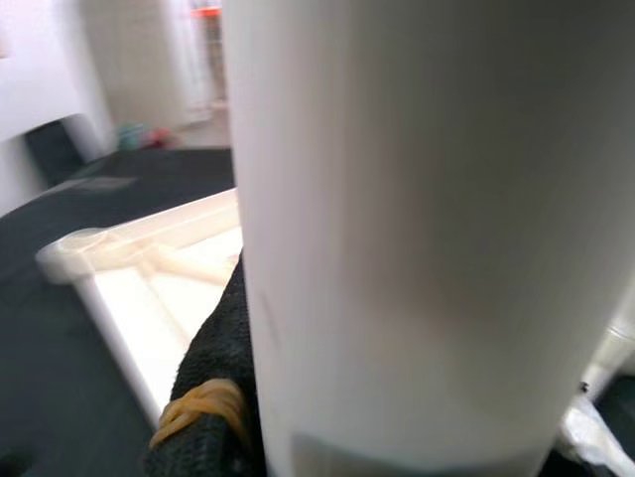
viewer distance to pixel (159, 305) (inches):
14.7
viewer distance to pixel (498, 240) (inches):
1.9
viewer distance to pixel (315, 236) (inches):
2.1
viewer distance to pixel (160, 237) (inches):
18.5
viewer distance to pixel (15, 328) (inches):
15.7
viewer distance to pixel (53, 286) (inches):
17.6
